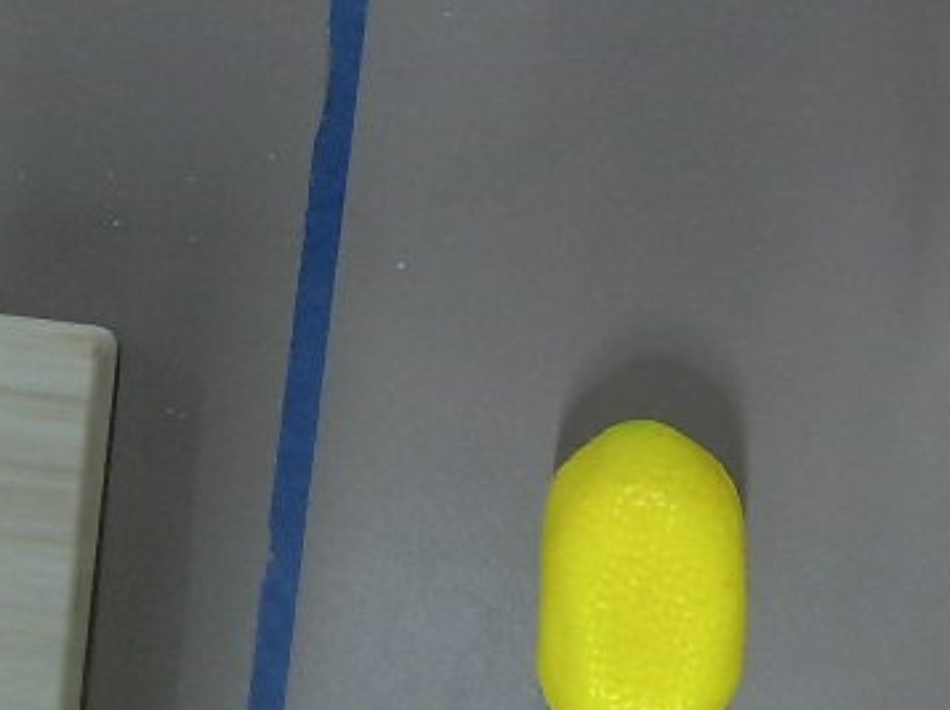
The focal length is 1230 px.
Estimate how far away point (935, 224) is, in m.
0.330
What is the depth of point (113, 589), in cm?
33.2
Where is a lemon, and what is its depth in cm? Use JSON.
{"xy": [645, 551], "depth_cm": 29.1}
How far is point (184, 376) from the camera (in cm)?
33.1
